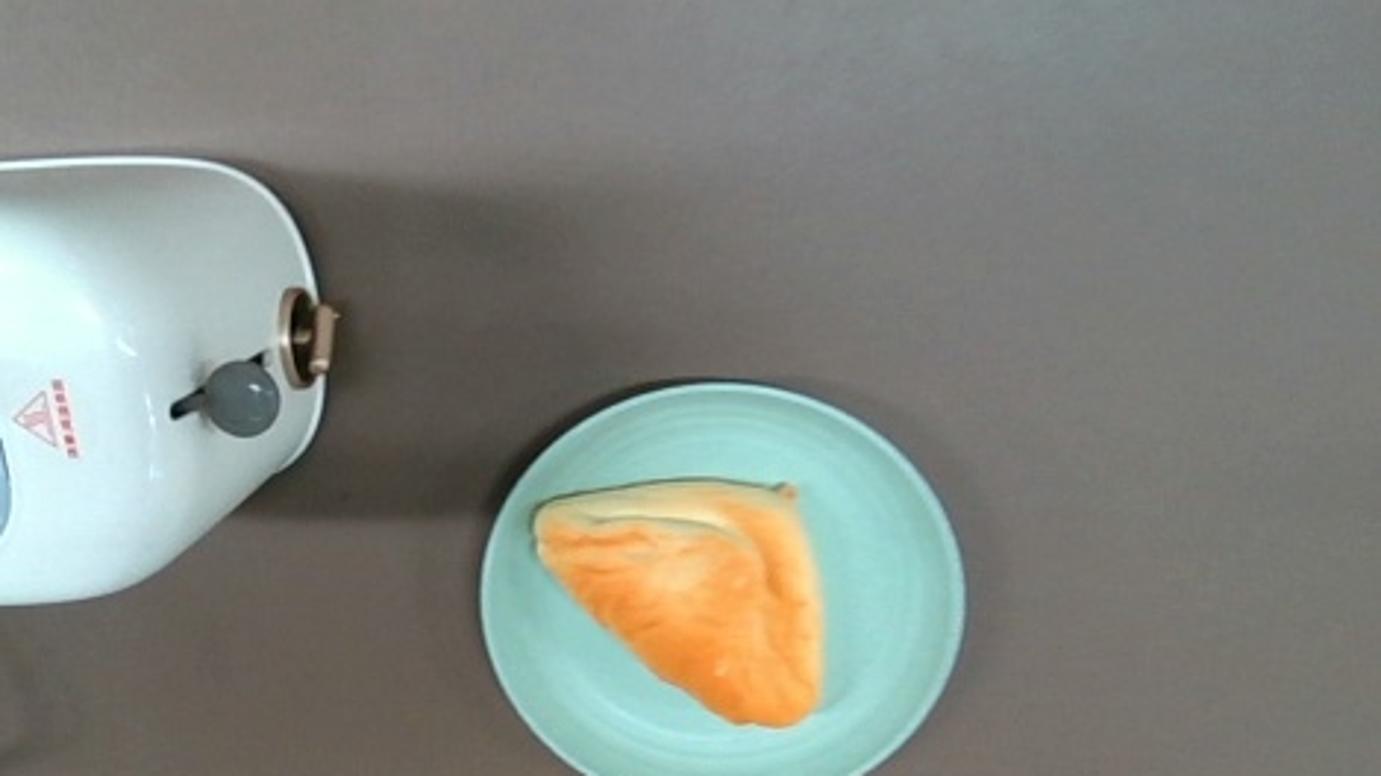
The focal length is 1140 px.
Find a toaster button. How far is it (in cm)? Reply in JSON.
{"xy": [245, 395], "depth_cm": 35.1}
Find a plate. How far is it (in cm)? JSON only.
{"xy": [885, 545], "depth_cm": 47.2}
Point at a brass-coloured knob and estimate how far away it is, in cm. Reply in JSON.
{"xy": [307, 336], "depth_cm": 43.9}
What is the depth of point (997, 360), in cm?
44.7
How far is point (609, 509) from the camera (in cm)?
46.8
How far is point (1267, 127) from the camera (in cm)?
40.6
